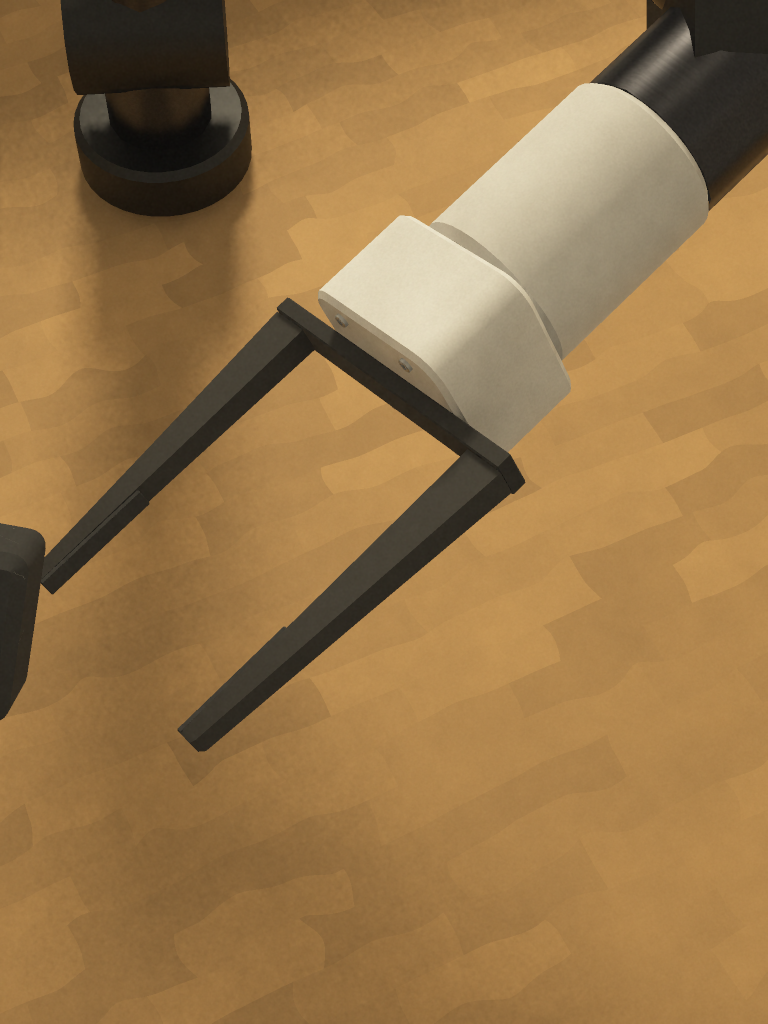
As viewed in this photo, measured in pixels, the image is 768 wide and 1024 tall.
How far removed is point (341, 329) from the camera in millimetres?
576

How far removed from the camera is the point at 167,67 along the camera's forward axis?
91.4 cm

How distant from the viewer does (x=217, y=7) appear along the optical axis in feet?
2.949

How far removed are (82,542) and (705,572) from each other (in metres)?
0.388

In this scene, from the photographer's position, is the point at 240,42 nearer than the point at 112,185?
No

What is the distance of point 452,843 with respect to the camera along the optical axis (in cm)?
79.1

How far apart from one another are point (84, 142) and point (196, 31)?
0.113 m

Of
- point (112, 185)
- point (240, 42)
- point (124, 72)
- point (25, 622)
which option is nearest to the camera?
point (25, 622)

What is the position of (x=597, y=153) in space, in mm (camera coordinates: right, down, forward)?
(67, -112, 552)

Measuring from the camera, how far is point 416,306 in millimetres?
543

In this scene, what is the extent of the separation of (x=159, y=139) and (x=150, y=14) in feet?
0.281

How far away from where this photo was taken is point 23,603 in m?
0.494

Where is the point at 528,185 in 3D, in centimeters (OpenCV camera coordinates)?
(4.5, -10.2, 55.2)

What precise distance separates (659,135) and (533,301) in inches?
2.63

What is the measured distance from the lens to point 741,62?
56.2cm

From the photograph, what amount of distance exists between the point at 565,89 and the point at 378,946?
0.537 metres

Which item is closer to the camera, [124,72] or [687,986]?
[687,986]

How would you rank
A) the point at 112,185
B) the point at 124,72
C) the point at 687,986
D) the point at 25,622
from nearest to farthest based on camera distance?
1. the point at 25,622
2. the point at 687,986
3. the point at 124,72
4. the point at 112,185

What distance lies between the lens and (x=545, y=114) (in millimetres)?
1040

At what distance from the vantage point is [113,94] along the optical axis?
3.122ft

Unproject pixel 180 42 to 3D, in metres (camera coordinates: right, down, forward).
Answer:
(-0.104, -0.241, 0.904)

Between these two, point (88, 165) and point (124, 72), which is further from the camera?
point (88, 165)

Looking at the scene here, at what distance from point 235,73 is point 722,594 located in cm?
44.2
